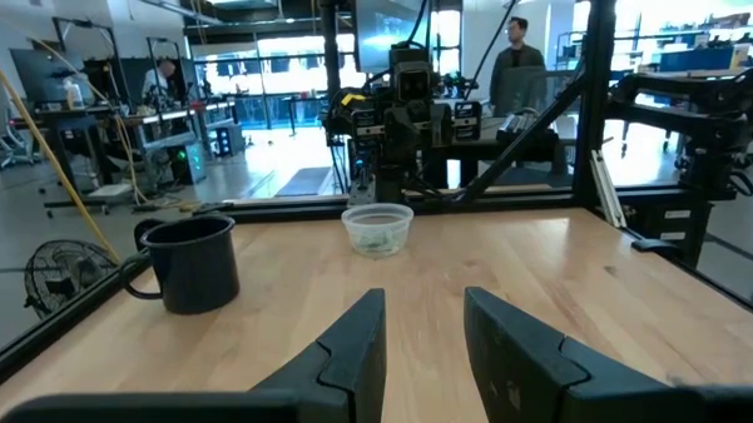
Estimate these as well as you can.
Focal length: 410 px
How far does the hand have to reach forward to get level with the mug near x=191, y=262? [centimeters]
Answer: about 30.6 cm
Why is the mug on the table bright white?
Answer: It isn't, the mug is dark.
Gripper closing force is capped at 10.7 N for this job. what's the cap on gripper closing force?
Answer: The closing force is capped at 10.7 N.
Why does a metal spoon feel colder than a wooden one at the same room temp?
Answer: Metal conducts heat away from your hand faster than wood does.
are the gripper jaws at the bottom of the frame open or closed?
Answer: They're open, with a gap between them.
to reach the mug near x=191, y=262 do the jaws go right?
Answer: no
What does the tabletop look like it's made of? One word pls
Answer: Wood
